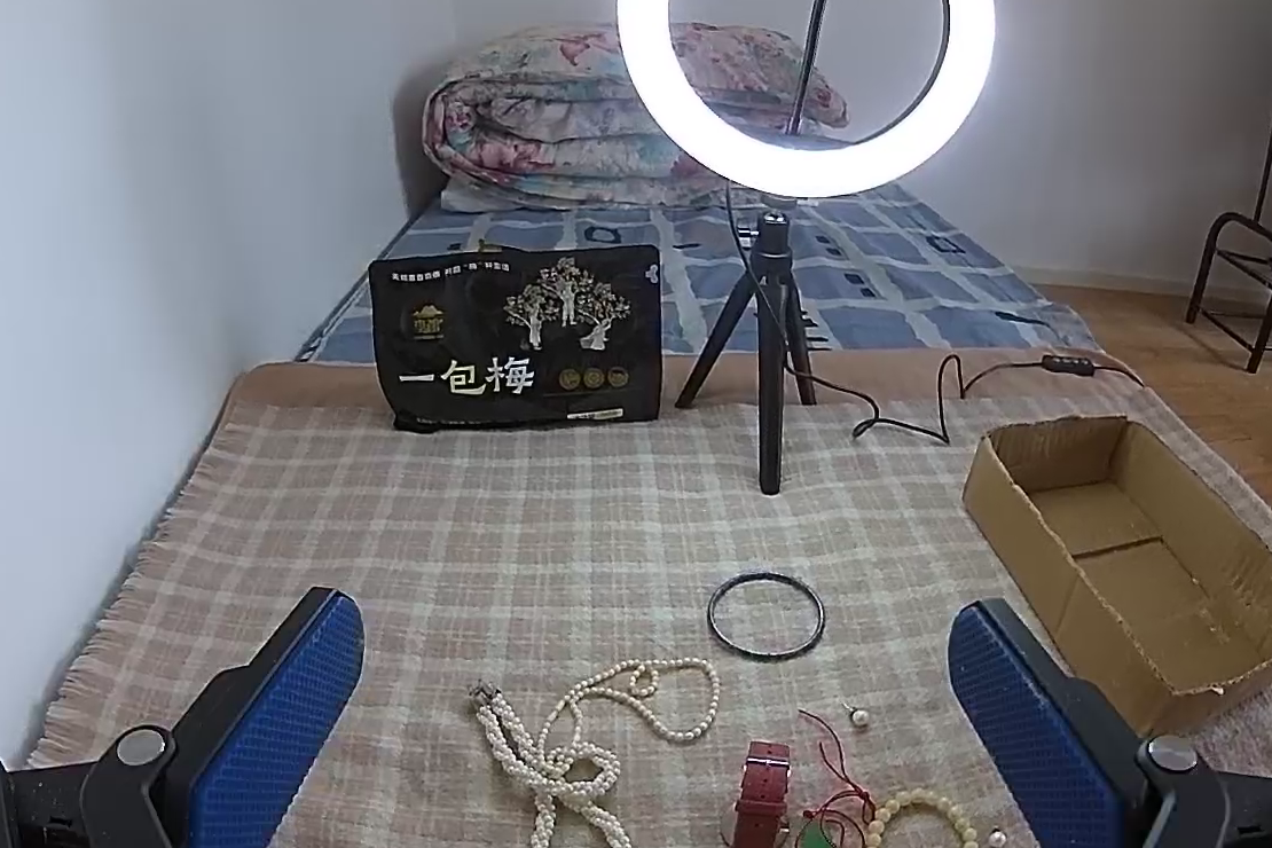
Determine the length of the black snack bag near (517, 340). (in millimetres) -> 237 mm, roughly.
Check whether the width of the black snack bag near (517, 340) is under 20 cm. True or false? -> true
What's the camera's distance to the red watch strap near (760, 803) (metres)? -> Looks like 0.256 m.
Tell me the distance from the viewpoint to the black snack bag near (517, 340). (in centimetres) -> 56.2 cm from the camera.
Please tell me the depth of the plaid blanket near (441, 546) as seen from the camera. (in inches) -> Depth: 18.1 in.
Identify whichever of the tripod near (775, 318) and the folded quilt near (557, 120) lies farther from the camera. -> The folded quilt, by depth.
